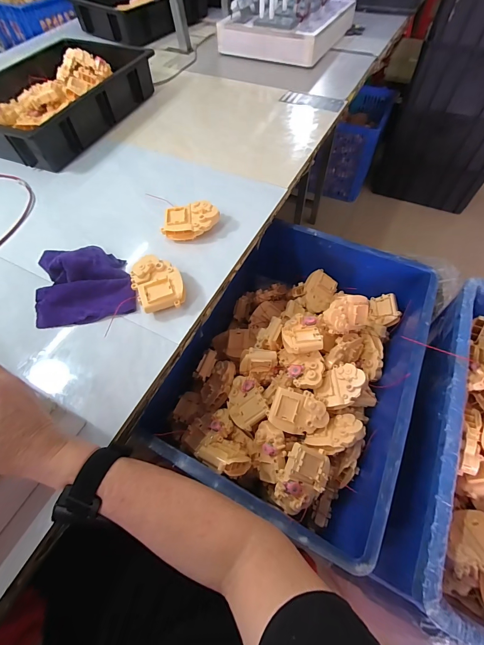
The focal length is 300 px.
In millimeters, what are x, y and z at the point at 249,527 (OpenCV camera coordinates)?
(6, 183, 267)

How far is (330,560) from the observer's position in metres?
0.355

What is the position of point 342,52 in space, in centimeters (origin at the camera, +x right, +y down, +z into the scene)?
(30.6, -81.7, 90.7)

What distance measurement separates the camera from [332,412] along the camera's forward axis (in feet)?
1.762

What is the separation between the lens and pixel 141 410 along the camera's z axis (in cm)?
40.1

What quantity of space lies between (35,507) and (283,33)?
1181 millimetres

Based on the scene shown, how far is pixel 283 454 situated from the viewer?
481 mm

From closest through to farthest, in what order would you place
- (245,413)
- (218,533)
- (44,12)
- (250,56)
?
(218,533), (245,413), (250,56), (44,12)

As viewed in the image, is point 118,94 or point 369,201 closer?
point 118,94

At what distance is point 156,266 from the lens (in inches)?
18.21

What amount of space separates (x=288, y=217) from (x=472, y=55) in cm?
92.0

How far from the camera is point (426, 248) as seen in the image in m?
1.541

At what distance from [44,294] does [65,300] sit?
0.030m

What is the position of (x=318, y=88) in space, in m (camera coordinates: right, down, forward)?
(0.222, -0.678, 0.865)

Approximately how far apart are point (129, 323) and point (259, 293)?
1.146ft

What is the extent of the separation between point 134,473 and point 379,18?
5.283ft

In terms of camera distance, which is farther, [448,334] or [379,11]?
[379,11]

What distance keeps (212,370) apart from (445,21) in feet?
5.130

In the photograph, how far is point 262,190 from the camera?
597mm

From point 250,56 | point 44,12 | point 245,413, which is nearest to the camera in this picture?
point 245,413

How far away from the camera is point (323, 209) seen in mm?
1643

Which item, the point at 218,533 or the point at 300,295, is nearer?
the point at 218,533

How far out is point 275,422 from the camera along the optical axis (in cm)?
50.0
